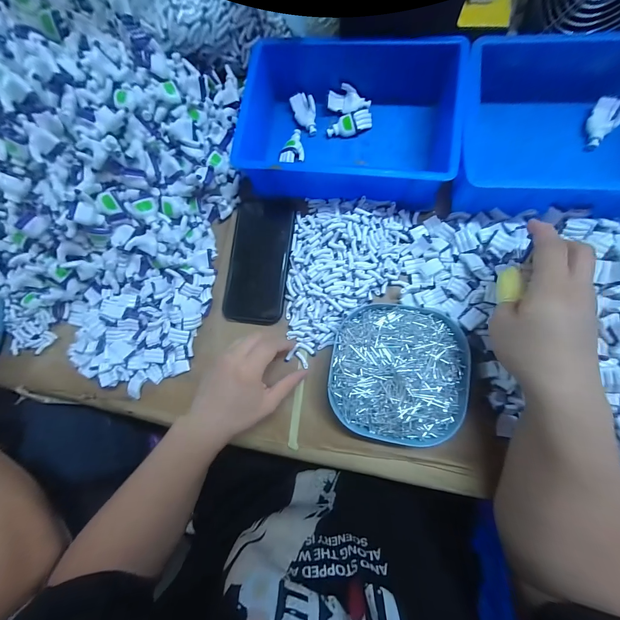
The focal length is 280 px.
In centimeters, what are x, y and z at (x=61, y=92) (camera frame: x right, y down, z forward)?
(-26.7, -23.4, 30.1)

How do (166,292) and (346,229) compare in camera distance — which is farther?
(166,292)

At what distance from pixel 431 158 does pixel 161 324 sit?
41.1 centimetres

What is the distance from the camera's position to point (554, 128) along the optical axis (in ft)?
1.170

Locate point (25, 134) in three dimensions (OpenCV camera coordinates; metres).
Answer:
(-0.301, -0.186, 0.296)

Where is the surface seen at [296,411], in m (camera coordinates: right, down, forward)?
(-0.017, 0.123, 0.337)

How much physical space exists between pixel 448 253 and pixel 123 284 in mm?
417

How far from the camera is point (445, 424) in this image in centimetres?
29.4

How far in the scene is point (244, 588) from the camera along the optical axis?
22.4 centimetres

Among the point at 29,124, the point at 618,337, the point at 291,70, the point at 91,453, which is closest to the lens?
the point at 618,337

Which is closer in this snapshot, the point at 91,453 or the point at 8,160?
the point at 8,160

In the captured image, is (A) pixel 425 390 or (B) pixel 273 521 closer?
(A) pixel 425 390

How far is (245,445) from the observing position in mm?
337

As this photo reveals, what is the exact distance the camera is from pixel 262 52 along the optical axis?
0.344m

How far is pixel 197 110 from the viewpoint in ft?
1.186

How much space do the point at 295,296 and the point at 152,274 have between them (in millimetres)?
196

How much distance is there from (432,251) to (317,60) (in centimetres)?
28.6

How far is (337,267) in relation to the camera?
0.327 m

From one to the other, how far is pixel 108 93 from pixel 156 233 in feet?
0.508

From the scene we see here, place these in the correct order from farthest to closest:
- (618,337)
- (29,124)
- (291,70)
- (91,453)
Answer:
(91,453) → (291,70) → (29,124) → (618,337)

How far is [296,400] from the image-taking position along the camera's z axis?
0.339 metres

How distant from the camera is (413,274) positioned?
13.41 inches

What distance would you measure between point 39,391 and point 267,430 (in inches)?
13.36
